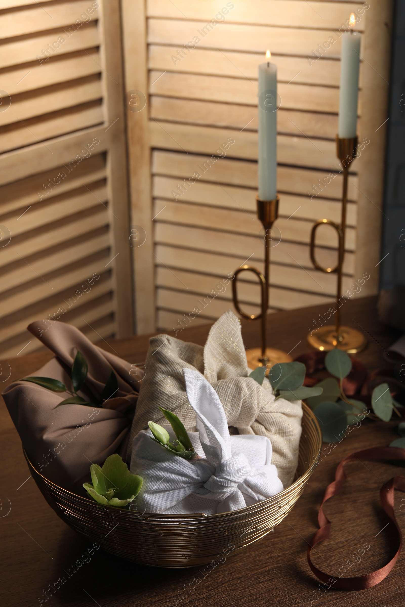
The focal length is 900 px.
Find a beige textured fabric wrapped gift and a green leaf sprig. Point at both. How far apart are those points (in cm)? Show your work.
Beige textured fabric wrapped gift: pixel (227, 387), depth ≈ 85.9 cm
Green leaf sprig: pixel (77, 385), depth ≈ 91.1 cm
Gap across the image ≈ 15.1 cm
Depth gap = 91.1 − 85.9 = 5.2 cm
Straight-line distance = √(gap across the image² + depth gap²) = √(15.1² + 5.2²) = 16.0 cm
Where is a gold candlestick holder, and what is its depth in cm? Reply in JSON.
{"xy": [337, 332], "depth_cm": 122.0}
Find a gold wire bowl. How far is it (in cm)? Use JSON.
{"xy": [181, 527], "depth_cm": 75.2}
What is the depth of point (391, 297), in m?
1.213
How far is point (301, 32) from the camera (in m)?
1.611
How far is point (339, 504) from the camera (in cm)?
91.1
